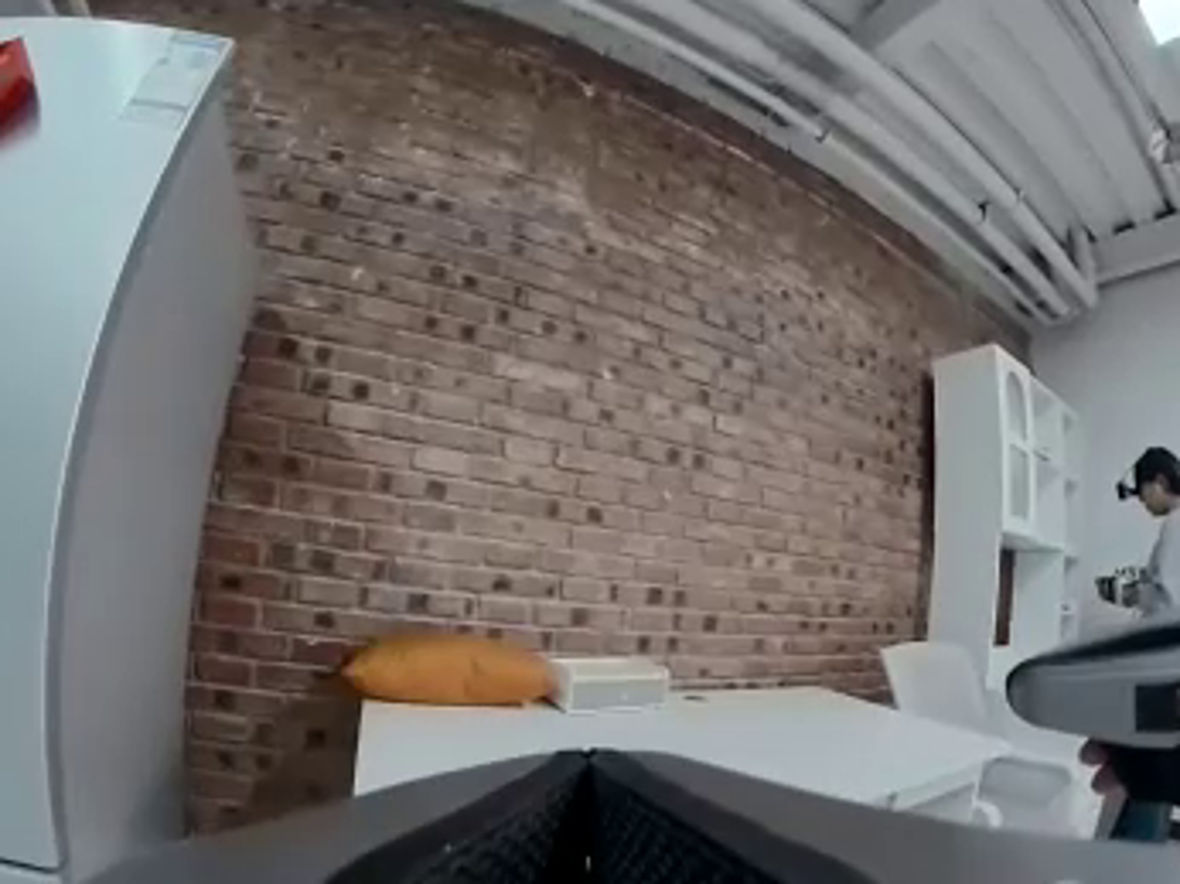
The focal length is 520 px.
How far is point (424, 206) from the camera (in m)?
1.083
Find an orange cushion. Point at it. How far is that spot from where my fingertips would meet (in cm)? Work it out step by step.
Where the fingertips would meet: at (634, 747), depth ≈ 11.0 cm
Orange cushion: at (414, 667), depth ≈ 86.4 cm
Ahead = object depth − fingertip depth = 86.4 − 11.0 = 75.4 cm
Right of the fingertips ≈ -33.4 cm
Down from the fingertips ≈ 22.5 cm
Straight-line distance = √(ahead² + right² + down²) = √(75.4² + (-33.4)² + 22.5²) = 85.5 cm
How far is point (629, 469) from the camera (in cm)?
127.1
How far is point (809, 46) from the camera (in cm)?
125.6
